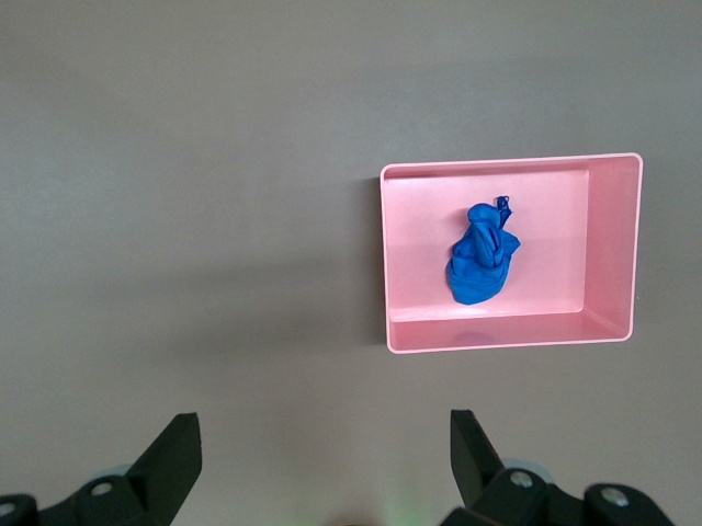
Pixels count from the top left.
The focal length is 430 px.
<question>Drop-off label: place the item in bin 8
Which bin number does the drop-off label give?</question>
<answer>Bin 8</answer>
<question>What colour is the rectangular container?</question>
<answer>Pink</answer>
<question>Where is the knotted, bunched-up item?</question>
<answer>It is inside the rectangular tray.</answer>
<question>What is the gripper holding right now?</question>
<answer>Nothing</answer>
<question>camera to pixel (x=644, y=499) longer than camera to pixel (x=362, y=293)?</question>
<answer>No</answer>
